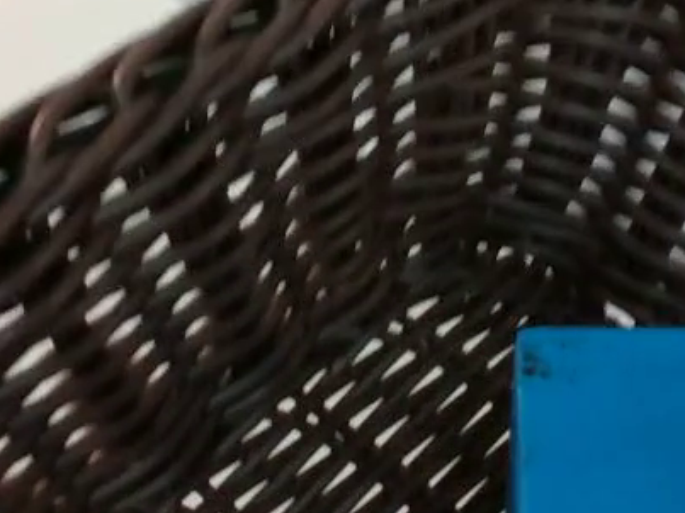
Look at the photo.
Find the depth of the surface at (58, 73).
50.4 cm

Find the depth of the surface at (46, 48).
51.4 cm

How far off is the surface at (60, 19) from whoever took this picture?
52.7 cm

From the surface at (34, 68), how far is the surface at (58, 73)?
1.2 cm

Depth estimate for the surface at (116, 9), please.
53.3 cm

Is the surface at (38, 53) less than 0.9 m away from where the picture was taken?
Yep

